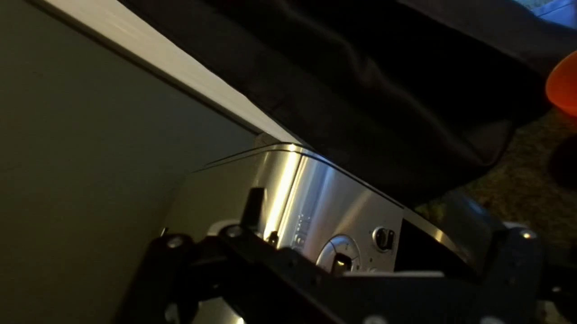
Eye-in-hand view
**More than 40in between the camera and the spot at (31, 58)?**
nope

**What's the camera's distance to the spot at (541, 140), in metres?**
Its depth is about 0.452m.

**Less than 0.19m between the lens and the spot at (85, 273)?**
nope

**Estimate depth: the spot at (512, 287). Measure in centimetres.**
Estimated at 8.2cm.

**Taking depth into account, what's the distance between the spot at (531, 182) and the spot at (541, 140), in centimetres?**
I get 6.4cm.

